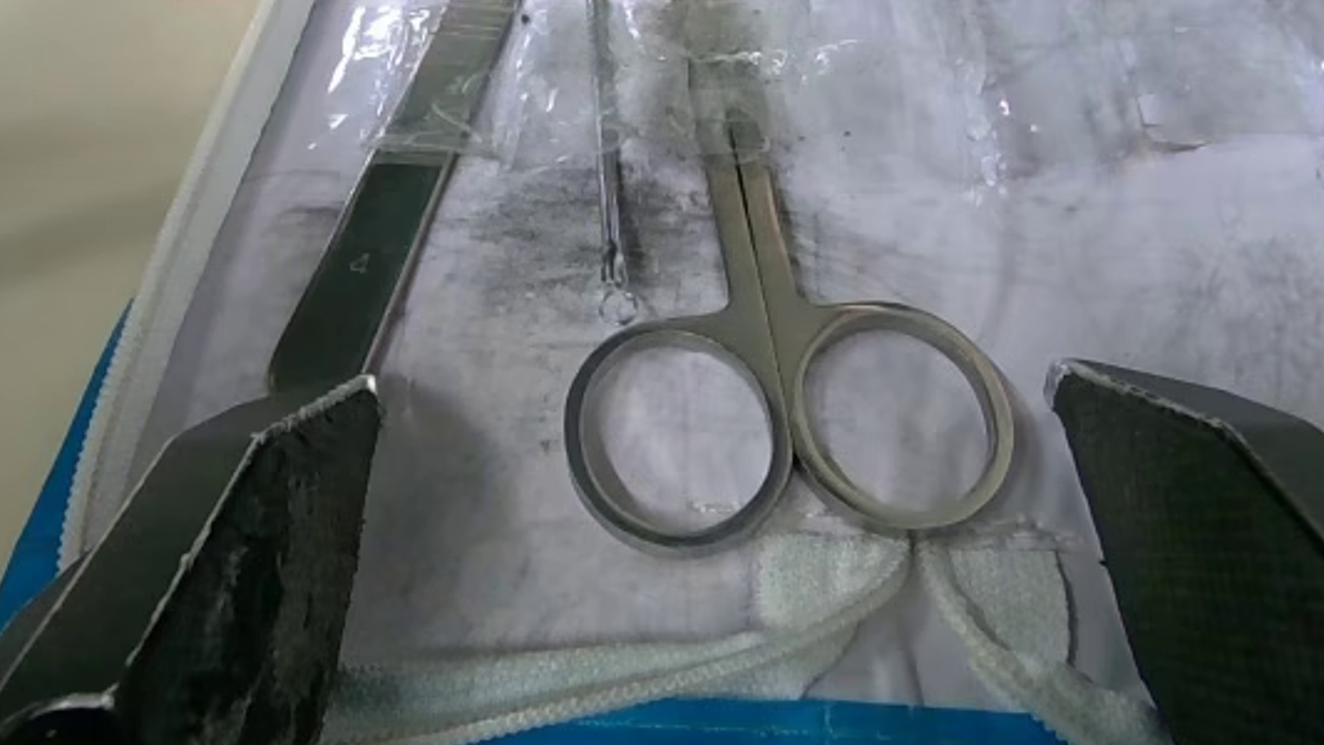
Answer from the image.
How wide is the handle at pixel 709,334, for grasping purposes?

2.2 centimeters

